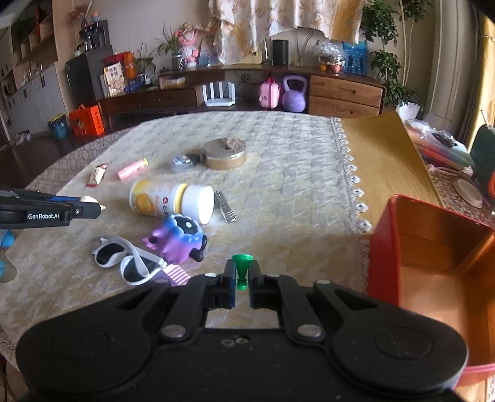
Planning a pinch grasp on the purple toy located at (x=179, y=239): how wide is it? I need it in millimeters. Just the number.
49
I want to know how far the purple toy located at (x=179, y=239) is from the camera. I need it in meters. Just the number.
0.205
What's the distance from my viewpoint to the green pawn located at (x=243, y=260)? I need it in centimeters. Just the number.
13.1
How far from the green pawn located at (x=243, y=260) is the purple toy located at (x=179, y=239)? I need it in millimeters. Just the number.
95
